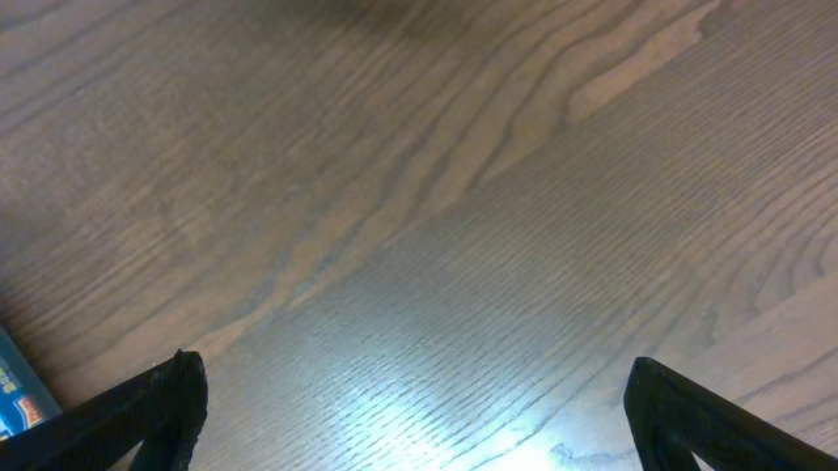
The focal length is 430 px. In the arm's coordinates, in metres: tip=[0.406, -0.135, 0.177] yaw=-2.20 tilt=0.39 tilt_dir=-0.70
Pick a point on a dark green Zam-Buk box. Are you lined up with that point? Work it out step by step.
Dark green Zam-Buk box: pixel (30, 407)
Going straight down, the gripper lands at: (409, 275)
Error right in the picture ≈ -0.238 m
Error up in the picture ≈ -0.082 m
Picture right, in the arm's axes = (cos(yaw), sin(yaw)) = (cos(-2.20), sin(-2.20)) = (-0.589, -0.808)
Picture up, in the arm's axes = (-sin(yaw), cos(yaw)) = (0.808, -0.589)
Move = error right × picture right + error up × picture up = -0.238 × (-0.589, -0.808) + (-0.082) × (0.808, -0.589) = (0.074, 0.241) m
Target = tip + move = (0.406, -0.135) + (0.074, 0.241) = (0.480, 0.106) m
Distance to move = √(0.074² + 0.241²) = 0.252 m
Lined up (within 0.02 m)? 0.252 ≥ 0.02, so no
